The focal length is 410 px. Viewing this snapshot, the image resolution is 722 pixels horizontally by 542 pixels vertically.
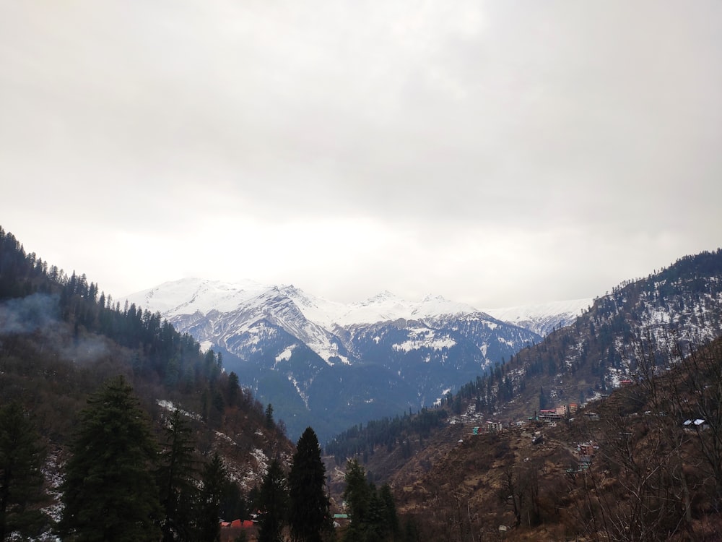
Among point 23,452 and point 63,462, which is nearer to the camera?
point 23,452

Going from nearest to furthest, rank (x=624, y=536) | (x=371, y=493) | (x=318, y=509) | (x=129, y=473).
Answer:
(x=624, y=536) < (x=129, y=473) < (x=318, y=509) < (x=371, y=493)

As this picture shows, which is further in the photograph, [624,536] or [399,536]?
[399,536]

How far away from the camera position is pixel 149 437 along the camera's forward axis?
2622 cm

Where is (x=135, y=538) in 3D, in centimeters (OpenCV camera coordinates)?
(-1274, 1506, 2294)

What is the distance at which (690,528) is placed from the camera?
848 cm

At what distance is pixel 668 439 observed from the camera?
10727 mm

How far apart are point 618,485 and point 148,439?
1461 inches

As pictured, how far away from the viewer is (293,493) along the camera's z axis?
139 feet

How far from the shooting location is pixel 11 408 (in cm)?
2533

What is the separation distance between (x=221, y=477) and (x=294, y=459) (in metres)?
8.14

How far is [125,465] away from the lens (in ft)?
76.0

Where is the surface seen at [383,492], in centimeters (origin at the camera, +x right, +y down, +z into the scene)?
(313, 3142, 5769)

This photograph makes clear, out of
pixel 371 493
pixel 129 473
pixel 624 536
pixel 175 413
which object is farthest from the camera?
pixel 371 493

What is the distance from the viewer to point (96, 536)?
2198 cm

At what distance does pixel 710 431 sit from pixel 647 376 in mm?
3085

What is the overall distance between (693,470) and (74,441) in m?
41.6

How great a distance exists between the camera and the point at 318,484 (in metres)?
43.2

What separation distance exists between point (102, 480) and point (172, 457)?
7367 millimetres

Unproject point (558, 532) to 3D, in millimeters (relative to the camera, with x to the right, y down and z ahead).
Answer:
(18618, 24609, 38312)

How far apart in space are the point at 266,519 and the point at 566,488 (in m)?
33.2

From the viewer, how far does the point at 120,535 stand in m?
22.7

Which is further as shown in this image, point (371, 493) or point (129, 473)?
point (371, 493)
